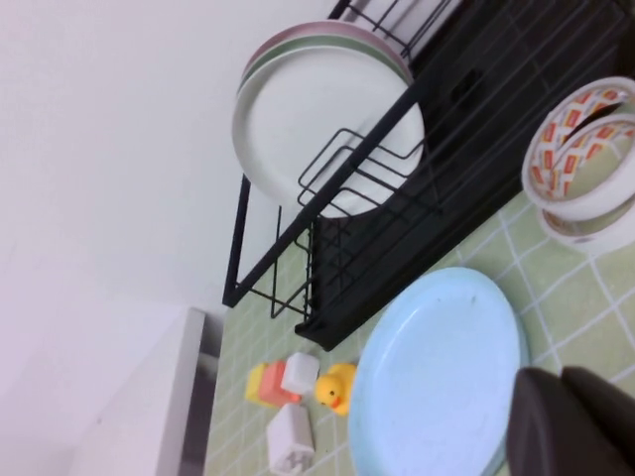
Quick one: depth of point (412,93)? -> 0.425 m
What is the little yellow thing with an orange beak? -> A toy duck
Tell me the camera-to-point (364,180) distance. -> 0.595 m
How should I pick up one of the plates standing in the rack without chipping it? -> Grip it gently by the rim and lift it straight up out of its slot before moving it sideways.
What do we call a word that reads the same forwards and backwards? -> A palindrome
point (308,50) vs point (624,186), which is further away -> point (308,50)
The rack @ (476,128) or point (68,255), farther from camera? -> point (68,255)
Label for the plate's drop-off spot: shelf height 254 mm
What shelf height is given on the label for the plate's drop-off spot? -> The label gives a shelf height of 254 mm.
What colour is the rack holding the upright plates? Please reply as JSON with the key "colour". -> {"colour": "black"}
